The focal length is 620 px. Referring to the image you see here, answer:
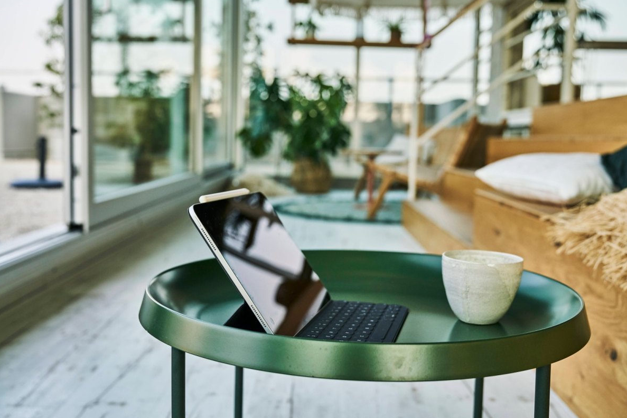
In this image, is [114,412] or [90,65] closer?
[114,412]

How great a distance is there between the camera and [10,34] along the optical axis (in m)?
3.10

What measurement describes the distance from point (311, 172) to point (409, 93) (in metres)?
2.05

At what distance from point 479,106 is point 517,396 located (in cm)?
663

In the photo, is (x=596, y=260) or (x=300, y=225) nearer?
(x=596, y=260)

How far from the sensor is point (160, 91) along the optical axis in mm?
3879

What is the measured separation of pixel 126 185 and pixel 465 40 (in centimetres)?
546

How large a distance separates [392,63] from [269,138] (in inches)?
82.3

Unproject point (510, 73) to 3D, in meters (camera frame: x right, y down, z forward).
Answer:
(1.10, -0.76, 3.44)

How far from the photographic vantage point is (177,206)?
14.3 ft

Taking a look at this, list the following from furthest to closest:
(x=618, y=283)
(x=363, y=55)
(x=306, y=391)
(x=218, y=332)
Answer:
(x=363, y=55) > (x=306, y=391) > (x=618, y=283) > (x=218, y=332)

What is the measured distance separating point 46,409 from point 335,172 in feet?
20.5

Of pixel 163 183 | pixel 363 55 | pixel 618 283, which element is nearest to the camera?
pixel 618 283

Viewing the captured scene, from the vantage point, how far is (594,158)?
186cm

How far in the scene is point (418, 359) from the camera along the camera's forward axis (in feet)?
1.86

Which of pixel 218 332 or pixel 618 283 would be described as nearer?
pixel 218 332

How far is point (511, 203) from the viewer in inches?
72.4

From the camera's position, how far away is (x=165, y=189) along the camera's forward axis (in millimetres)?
4001

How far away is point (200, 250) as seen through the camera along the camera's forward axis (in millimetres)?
3170

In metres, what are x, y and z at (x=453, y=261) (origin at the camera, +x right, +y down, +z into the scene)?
(0.18, 0.07, 0.79)

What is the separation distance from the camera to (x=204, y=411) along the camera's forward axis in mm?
1293

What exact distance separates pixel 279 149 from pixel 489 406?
20.0 ft

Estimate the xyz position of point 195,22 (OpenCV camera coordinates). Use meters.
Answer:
(-0.89, -1.40, 4.65)
